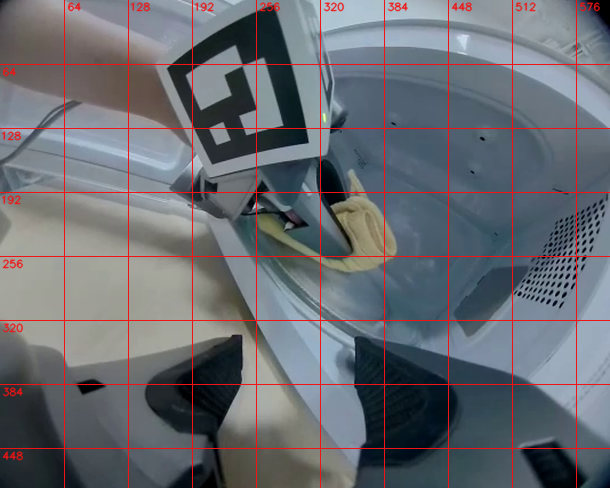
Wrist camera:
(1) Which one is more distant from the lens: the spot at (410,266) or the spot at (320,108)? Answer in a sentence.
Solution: I'd go with the spot at (410,266).
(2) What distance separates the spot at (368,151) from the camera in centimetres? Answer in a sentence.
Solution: The camera is 29.8 cm from the spot at (368,151).
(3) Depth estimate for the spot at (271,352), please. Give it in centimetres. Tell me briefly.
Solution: Roughly 12.0 cm.
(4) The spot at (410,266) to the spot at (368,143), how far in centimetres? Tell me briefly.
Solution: Approximately 23.0 cm.
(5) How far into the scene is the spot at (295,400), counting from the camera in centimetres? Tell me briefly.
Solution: Looks like 9.5 cm.
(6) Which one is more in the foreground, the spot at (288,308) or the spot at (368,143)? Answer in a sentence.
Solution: That would be the spot at (288,308).
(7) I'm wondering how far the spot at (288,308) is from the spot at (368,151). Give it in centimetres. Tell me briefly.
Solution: Straight line: 31.7 cm.
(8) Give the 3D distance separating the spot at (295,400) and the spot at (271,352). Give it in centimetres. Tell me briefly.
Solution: Roughly 4.1 cm.
